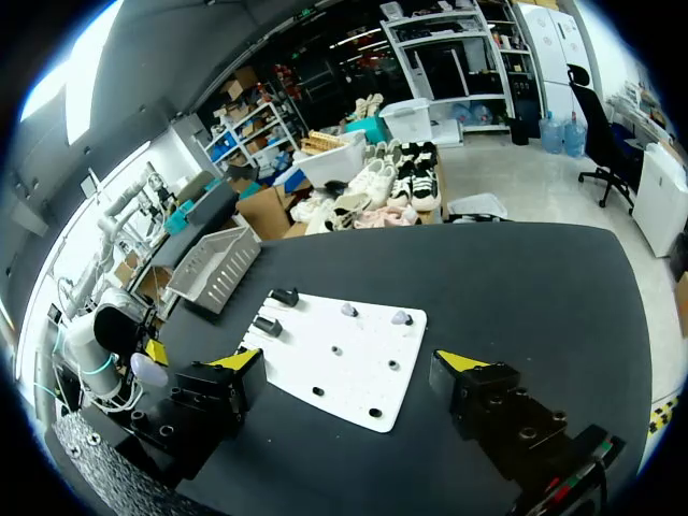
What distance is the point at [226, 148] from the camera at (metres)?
3.594 m.
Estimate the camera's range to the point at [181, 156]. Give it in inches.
133.3 in.
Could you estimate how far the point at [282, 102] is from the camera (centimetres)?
257.7 cm.
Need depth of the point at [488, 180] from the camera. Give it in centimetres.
158.3 cm.
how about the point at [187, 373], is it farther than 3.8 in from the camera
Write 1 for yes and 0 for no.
0
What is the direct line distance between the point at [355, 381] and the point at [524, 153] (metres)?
2.695 m.
